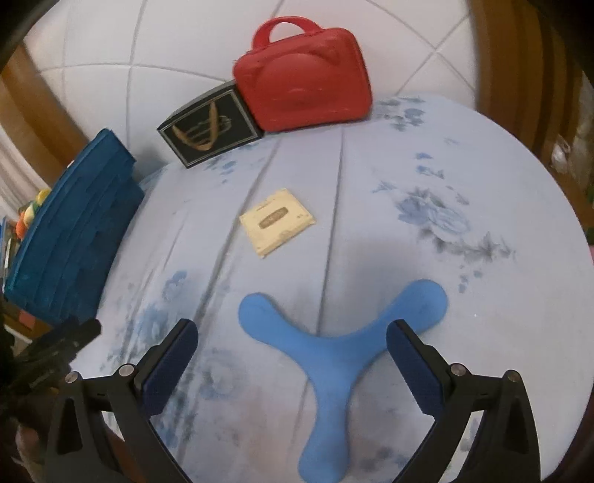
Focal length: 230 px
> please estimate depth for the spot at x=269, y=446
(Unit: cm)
The camera is 19.4 cm from the spot at x=269, y=446.
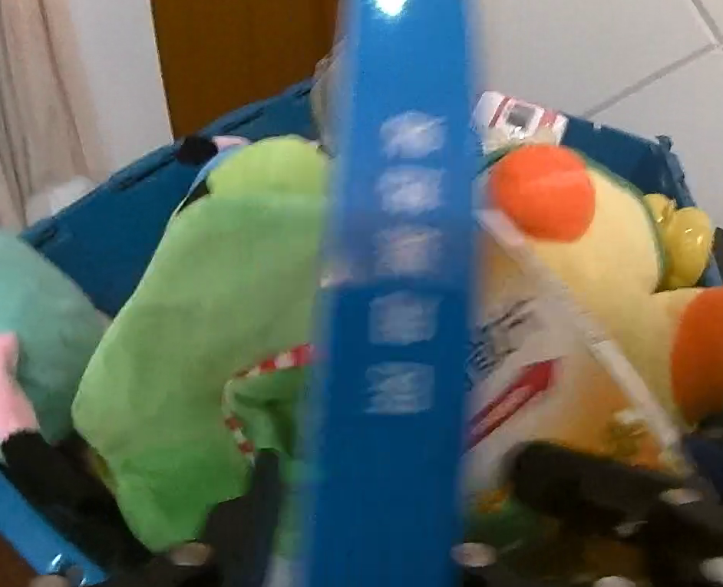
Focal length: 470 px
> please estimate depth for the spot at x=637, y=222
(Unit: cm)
The camera is 17.9 cm from the spot at x=637, y=222.
